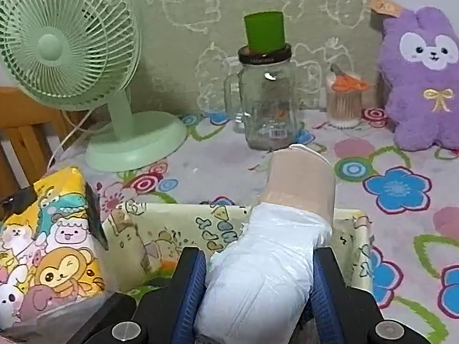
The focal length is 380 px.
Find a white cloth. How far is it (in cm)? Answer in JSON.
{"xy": [260, 279], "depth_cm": 10.7}
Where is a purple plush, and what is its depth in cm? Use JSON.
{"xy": [431, 105], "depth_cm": 46.6}
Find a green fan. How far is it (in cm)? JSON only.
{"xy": [67, 30], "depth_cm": 38.3}
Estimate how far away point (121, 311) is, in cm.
12.0
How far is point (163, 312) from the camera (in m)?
0.086
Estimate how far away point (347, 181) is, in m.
0.452
